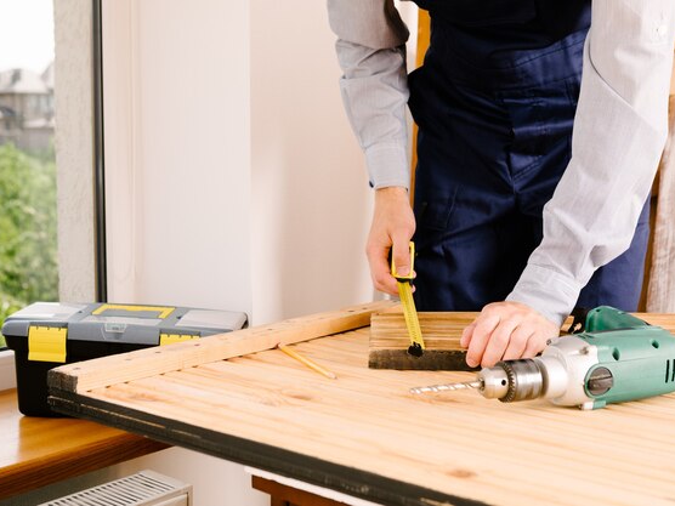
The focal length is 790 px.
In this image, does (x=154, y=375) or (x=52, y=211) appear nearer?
(x=154, y=375)

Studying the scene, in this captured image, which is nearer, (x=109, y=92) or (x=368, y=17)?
(x=368, y=17)

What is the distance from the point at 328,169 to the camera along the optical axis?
68.1 inches

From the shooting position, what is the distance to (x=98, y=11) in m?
1.59

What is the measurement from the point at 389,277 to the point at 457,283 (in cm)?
17

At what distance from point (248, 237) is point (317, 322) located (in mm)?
341

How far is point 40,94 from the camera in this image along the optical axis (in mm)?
1565

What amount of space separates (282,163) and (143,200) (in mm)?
311

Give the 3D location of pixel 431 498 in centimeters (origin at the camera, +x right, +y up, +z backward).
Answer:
(7, -19, -60)

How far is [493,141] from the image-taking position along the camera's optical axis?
1.24m

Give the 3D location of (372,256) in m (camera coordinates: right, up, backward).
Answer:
(0.05, -0.01, -1.23)

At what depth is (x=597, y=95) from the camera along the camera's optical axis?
98 cm

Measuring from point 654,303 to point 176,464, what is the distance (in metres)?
1.06

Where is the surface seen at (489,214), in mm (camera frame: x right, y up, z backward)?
(243, 62, -1265)

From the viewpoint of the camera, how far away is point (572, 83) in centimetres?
120

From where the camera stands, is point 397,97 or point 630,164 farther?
point 397,97

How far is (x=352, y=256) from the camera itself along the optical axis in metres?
1.84

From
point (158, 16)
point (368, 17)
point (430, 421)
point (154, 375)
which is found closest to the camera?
point (430, 421)

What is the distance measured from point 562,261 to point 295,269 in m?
0.73

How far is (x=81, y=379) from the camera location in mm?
863

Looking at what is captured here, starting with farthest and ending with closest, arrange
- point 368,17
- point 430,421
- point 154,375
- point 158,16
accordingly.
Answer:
point 158,16 > point 368,17 > point 154,375 > point 430,421

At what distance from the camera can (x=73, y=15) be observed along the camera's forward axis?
1584 mm

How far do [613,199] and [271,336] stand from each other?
486 mm
